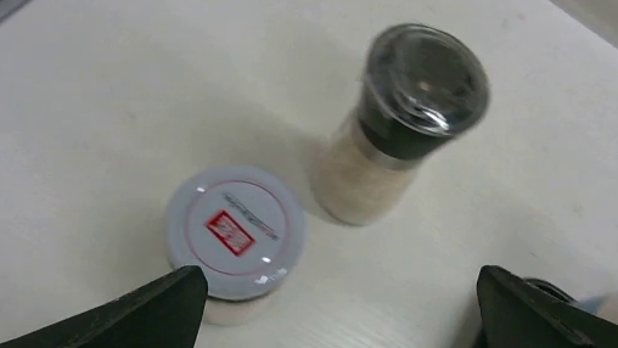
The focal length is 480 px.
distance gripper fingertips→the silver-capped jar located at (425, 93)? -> About 10.9cm
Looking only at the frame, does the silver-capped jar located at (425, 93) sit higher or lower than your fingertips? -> Higher
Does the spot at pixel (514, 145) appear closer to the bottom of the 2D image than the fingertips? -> No
